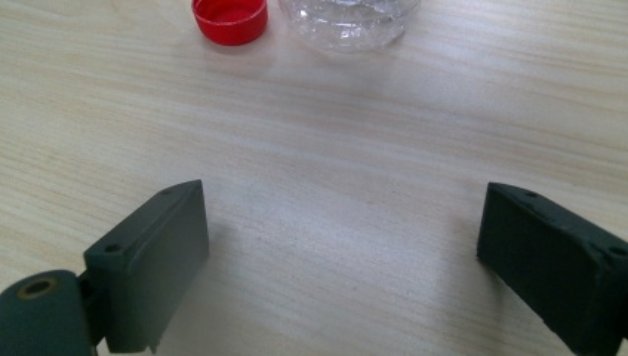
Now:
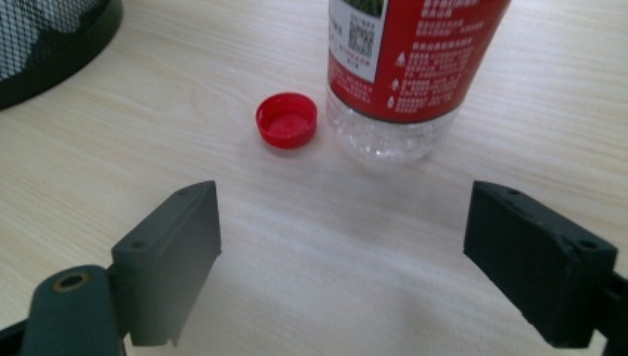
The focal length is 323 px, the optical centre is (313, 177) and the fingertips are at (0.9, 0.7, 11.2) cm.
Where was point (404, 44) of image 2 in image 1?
out of view
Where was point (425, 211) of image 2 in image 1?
[401, 96]
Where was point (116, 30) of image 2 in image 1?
out of view
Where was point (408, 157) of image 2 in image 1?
[375, 43]
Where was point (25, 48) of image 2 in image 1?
out of view
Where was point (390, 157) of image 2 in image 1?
[355, 44]
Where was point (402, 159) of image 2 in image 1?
[369, 45]
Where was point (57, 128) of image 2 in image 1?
out of view
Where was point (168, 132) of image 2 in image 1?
[83, 39]
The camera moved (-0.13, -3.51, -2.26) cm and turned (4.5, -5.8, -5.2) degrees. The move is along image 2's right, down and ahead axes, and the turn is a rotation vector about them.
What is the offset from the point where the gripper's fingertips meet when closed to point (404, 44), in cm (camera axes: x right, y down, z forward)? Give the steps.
Same point in image 1: out of view, so can't triangulate
Depth by eye ≈ 10.4 cm
Right of the camera = (x − centre x) × depth / focal length = (404 − 313) × 10.4 / 323 = 2.9 cm
Down from the camera = (y − centre y) × depth / focal length = (44 − 177) × 10.4 / 323 = -4.3 cm
From the fingertips = (right, down, depth) − fingertips = (2.9, -4.3, 10.4) − (0.9, 0.7, 11.2) = (2.0, -5.0, -0.8) cm
Between the fingers? no
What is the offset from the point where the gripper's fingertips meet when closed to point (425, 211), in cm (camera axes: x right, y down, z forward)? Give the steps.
Same point in image 1: (401, 96)
Lens distortion: small
Without the rotation = (401, 96) rotated by (-4.5, 5.8, 5.2) degrees = (442, 130)
Parallax in y = 130 − 211 = -81 px
Pixels from centre = 130 − 177 = -47 px
Depth = (focal length × move down − pixels from centre × move ahead) / parallax = (323 × (-3.51) − (-47) × (-2.26)) / (-81) = (-1133.73 − 106.22) / (-81) = -1239.95 / (-81) = 15.3 cm
Right of the camera = (x − centre x) × depth / focal length = (425 − 313) × 15.3 / 323 = 5.3 cm
Down from the camera = (y − centre y) × depth / focal length = (211 − 177) × 15.3 / 323 = 1.6 cm
From the fingertips = (right, down, depth) − fingertips = (5.3, 1.6, 15.3) − (0.9, 0.7, 11.2) = (4.4, 0.9, 4.1) cm
Between the fingers? no
